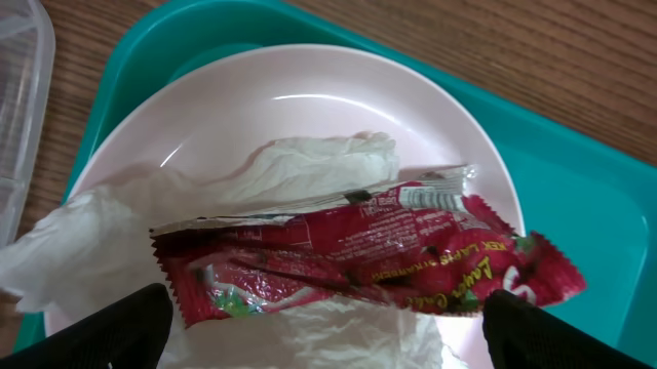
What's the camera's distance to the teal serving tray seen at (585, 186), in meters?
0.183 metres
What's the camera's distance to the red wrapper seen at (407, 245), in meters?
0.118 metres
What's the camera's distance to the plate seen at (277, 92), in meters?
0.134 metres
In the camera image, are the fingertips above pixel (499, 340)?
yes
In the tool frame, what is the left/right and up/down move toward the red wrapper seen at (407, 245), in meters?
right: 0.028 metres, then up: 0.001 metres
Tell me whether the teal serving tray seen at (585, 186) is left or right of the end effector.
right
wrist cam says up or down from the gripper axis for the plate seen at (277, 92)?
up
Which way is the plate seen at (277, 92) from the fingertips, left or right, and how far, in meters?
left: 0.020 metres
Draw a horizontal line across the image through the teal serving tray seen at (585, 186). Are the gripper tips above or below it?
below
